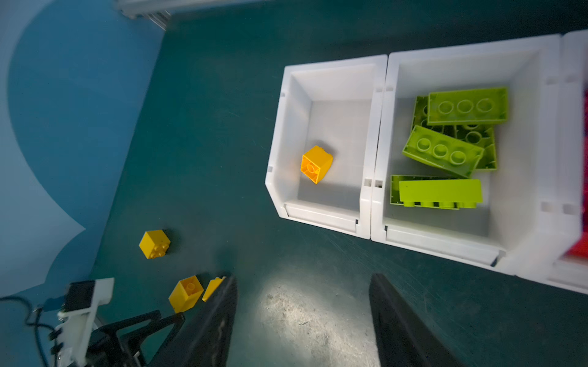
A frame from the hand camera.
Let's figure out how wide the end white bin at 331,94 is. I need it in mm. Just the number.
117
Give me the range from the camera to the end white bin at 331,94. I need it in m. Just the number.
0.285
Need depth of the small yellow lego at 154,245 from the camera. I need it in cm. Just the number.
38.4
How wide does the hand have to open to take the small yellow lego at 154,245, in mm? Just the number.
56
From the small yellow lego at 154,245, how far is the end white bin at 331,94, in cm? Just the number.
39.8
